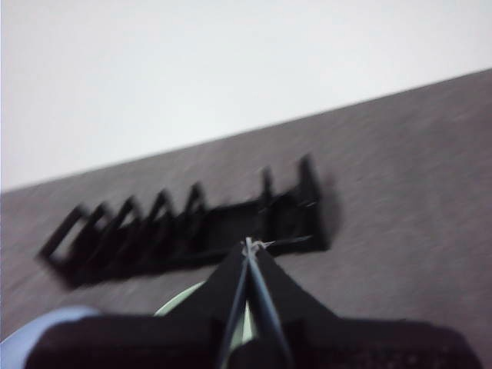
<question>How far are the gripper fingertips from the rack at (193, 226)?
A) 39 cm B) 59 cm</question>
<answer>A</answer>
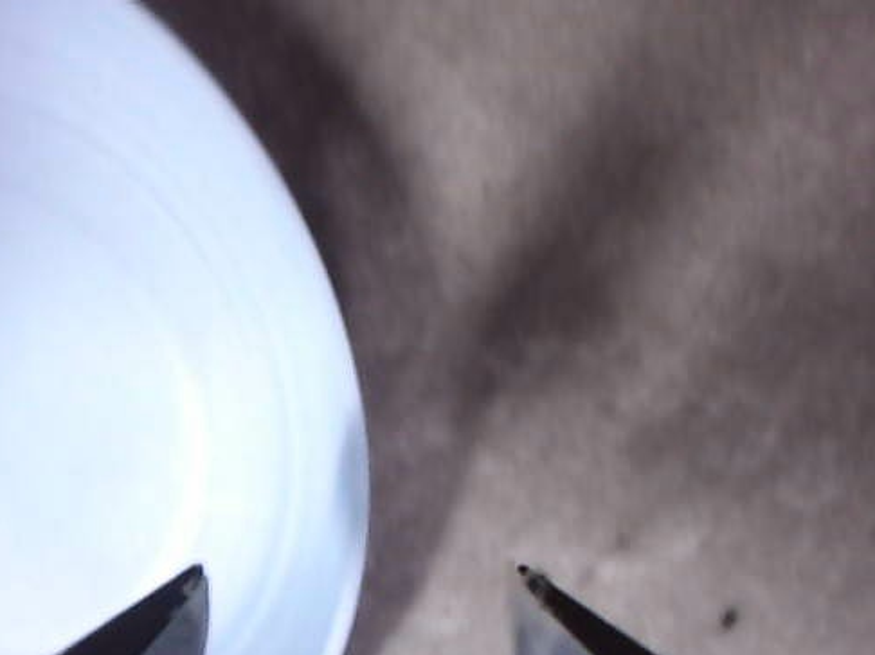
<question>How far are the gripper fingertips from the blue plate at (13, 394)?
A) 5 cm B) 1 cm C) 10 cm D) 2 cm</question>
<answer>C</answer>
